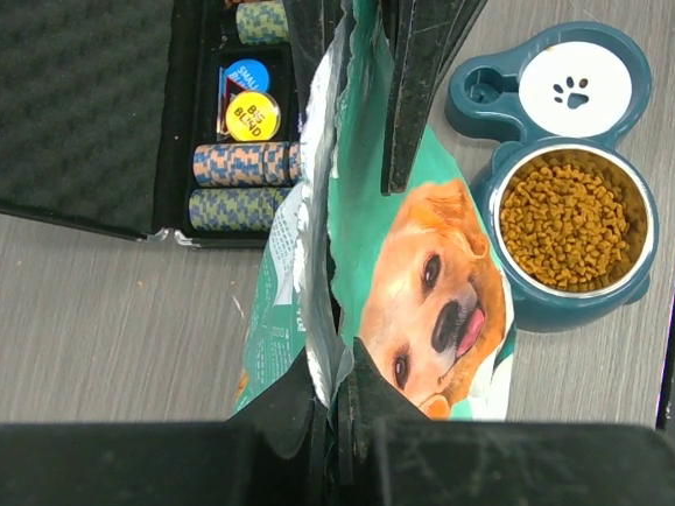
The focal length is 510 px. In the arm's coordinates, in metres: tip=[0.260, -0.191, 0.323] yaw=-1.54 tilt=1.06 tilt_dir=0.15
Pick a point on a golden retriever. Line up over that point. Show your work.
Golden retriever: at (433, 329)
Spot straight below the gripper: (410, 360)
Error right in the picture: about 0.028 m
Error up in the picture: about 0.008 m
Picture right, in the arm's axes = (cos(yaw), sin(yaw)) = (cos(-1.54), sin(-1.54)) = (0.031, -1.000)
Picture up, in the arm's axes = (-sin(yaw), cos(yaw)) = (1.000, 0.031)
Move = error right * picture right + error up * picture up = 0.028 * (0.031, -1.000) + 0.008 * (1.000, 0.031) = (0.009, -0.028) m
Target = tip + move = (0.260, -0.191) + (0.009, -0.028) = (0.269, -0.219) m
Distance to move = sqrt(0.009^2 + (-0.028)^2) = 0.029 m
Lined up already (within 0.02 m)? 0.029 >= 0.02, so no
